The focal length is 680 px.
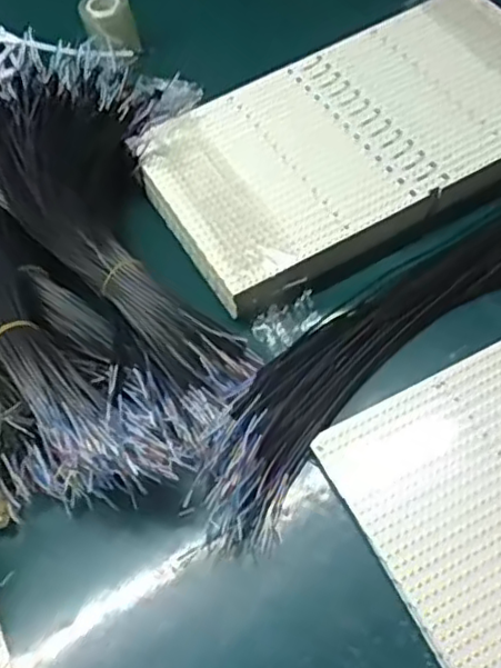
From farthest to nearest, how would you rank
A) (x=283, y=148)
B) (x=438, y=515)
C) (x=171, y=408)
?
(x=283, y=148) > (x=171, y=408) > (x=438, y=515)

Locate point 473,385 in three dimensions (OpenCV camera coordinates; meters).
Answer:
(0.174, 0.042, 0.521)

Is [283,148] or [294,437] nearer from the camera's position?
[294,437]

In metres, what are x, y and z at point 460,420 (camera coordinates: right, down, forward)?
(0.159, 0.067, 0.506)

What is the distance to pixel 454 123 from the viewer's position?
64.3cm

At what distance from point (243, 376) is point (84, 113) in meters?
0.30

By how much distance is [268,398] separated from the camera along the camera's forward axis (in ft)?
1.71

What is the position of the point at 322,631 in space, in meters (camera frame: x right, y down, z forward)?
(0.049, 0.202, 0.443)

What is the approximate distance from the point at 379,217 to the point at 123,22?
39.9 cm

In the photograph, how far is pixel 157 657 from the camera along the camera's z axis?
1.462 ft

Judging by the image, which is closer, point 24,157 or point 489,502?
point 489,502

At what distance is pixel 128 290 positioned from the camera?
1.793 ft

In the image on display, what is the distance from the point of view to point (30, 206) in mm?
606

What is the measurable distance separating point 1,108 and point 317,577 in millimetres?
490

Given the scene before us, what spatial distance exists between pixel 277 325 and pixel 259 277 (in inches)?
1.72

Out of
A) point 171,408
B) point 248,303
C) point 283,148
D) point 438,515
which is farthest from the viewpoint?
point 283,148

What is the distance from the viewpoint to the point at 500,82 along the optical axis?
0.66m

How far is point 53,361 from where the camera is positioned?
1.668 ft

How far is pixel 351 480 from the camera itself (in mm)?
489

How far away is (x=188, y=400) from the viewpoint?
526mm

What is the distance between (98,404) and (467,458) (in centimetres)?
27.3

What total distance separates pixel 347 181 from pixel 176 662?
421mm
